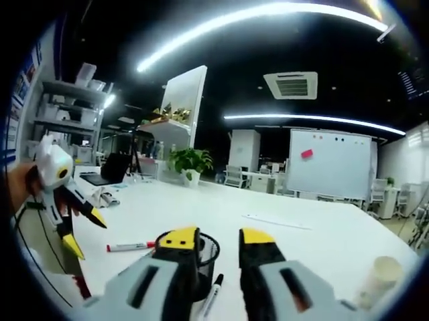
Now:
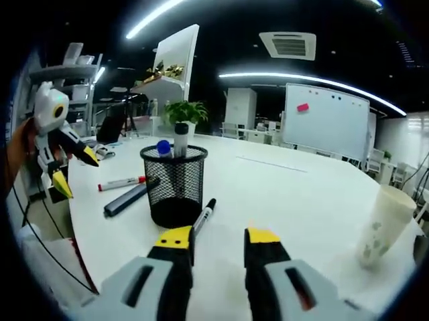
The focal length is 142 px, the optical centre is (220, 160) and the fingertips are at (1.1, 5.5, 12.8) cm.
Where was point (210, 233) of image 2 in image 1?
[220, 306]
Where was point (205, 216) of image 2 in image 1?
[215, 293]
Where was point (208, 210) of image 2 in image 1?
[217, 287]
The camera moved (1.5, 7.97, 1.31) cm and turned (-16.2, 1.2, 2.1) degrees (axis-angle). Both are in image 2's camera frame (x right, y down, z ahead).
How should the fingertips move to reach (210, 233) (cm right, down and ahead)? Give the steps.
Same point in image 1: (220, 306)
Lens distortion: too large to triangulate
Estimated depth ≈ 16.5 cm
Right of the camera ≈ -1.3 cm
Down from the camera ≈ 9.4 cm
From the fingertips = (right, down, depth) − fingertips = (-1.3, 9.4, 16.5) − (1.1, 5.5, 12.8) = (-2.4, 3.9, 3.7) cm
Would the fingertips close on that exact spot? no
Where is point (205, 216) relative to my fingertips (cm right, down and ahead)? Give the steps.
Same point in image 1: (215, 293)
Lens distortion: too large to triangulate
Estimated depth ≈ 18.1 cm
Right of the camera ≈ -2.1 cm
Down from the camera ≈ 7.6 cm
From the fingertips = (right, down, depth) − fingertips = (-2.1, 7.6, 18.1) − (1.1, 5.5, 12.8) = (-3.2, 2.1, 5.3) cm
Would the fingertips close on that exact spot? no
